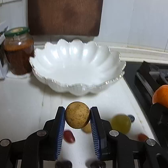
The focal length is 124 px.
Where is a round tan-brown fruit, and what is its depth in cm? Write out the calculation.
Position in the image: (77, 114)
Opposite edges: (78, 101), (78, 129)
Apparent size = 129 - 101 = 28 px
Physical size ≈ 2.7 cm
Distance from the camera = focal length · physical size / apparent size = 124 · 2.7 / 28 = 12.0 cm
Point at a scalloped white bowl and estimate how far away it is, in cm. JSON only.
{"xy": [58, 54], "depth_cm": 44.6}
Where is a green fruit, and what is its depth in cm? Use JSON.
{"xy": [121, 123], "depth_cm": 21.5}
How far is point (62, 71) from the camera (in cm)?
40.3
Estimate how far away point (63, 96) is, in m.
0.320
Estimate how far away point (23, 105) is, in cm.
28.7
